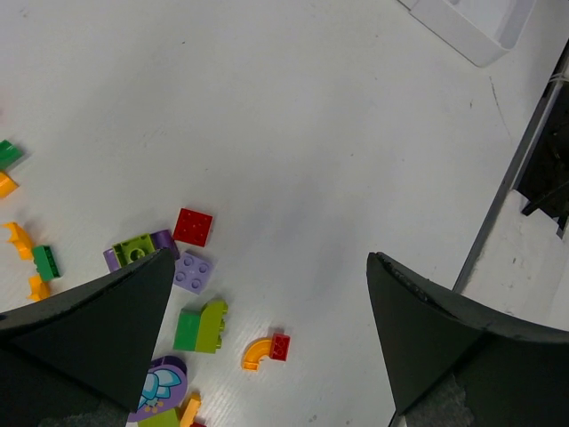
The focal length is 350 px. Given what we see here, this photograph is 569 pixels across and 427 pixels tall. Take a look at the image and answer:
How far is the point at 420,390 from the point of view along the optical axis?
93 mm

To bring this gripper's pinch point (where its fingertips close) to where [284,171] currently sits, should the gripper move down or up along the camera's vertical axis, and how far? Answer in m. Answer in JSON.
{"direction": "up", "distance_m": 0.067}

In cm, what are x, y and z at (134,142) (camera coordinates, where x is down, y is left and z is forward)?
(-7.4, 15.0, 34.9)

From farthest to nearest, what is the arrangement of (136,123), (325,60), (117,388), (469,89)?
(469,89), (325,60), (136,123), (117,388)

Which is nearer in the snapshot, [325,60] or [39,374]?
[39,374]

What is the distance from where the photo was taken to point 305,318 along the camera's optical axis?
0.372 m

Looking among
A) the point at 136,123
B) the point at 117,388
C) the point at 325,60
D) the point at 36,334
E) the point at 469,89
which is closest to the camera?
the point at 36,334

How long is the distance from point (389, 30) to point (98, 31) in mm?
342

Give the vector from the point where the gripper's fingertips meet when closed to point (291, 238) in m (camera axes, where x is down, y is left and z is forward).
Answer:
(0.007, -0.014, 0.229)

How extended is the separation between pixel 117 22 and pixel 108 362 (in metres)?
0.377

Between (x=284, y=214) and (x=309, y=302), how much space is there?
98 mm

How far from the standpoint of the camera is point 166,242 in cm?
32.9

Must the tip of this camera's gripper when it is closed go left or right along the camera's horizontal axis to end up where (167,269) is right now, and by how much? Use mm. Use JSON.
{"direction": "left", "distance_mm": 42}

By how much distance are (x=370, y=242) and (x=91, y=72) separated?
0.346 metres

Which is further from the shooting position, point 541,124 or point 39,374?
point 541,124

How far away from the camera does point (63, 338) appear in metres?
0.077

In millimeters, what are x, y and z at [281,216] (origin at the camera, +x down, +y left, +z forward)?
(1, 2, 378)

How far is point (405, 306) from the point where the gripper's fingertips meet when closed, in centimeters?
6.3

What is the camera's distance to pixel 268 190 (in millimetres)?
378

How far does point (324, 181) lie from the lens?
1.298 feet

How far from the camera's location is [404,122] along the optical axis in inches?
17.00

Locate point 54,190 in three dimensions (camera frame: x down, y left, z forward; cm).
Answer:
(-2.4, 21.6, 32.6)

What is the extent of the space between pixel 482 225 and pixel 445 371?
42.7 centimetres

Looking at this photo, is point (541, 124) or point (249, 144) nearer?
point (249, 144)

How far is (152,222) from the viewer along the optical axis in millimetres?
344

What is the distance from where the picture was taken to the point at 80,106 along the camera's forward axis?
340mm

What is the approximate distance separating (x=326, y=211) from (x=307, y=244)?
4.4 centimetres
